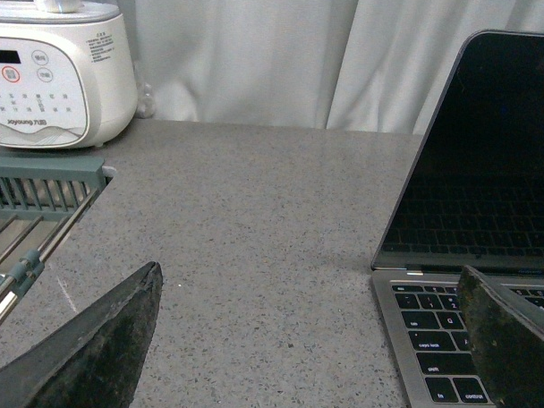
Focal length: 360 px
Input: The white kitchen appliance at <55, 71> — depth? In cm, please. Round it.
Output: It's 42 centimetres away.
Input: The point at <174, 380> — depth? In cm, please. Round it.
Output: It's 24 centimetres away.
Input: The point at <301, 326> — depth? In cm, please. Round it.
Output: It's 28 centimetres away.
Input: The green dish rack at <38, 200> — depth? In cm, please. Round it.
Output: It's 48 centimetres away.
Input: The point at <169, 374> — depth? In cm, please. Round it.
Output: It's 24 centimetres away.
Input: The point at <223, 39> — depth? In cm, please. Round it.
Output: It's 56 centimetres away.
